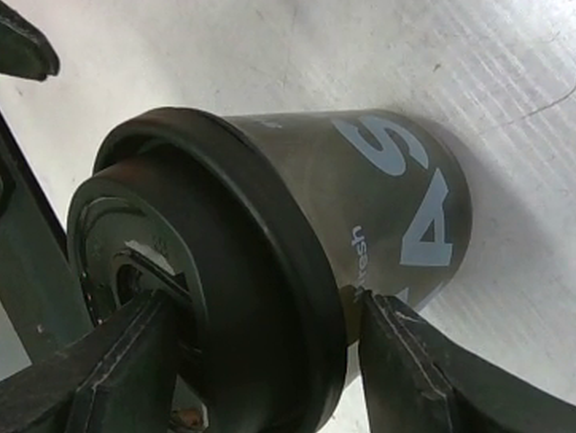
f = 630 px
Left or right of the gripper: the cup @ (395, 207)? right
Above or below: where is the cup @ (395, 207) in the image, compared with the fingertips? above
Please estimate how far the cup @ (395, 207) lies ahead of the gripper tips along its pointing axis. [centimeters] 1.9
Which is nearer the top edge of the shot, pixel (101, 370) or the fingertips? the fingertips
